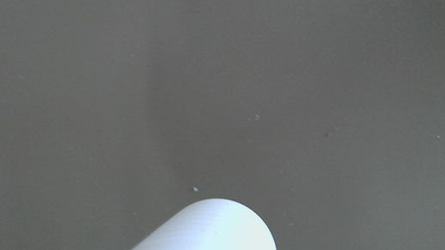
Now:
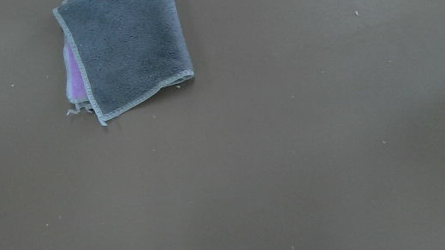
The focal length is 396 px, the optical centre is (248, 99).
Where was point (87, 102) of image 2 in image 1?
out of view
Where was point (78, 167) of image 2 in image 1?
out of view
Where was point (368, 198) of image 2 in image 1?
[359, 58]
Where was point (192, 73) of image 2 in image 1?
out of view
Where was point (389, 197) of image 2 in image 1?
[387, 58]
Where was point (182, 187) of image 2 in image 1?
[121, 37]
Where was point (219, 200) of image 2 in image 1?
[167, 54]
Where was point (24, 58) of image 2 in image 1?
out of view
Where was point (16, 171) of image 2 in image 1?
out of view
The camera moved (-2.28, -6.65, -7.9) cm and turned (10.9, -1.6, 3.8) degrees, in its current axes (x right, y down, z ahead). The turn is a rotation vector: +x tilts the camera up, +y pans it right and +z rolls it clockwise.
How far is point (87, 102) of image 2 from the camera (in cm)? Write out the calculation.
Match in image 1: out of view, so can't triangulate
Depth by eye ~ 39.3 cm
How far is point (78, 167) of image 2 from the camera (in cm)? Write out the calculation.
Match in image 1: out of view, so can't triangulate
Depth by eye ~ 39.2 cm
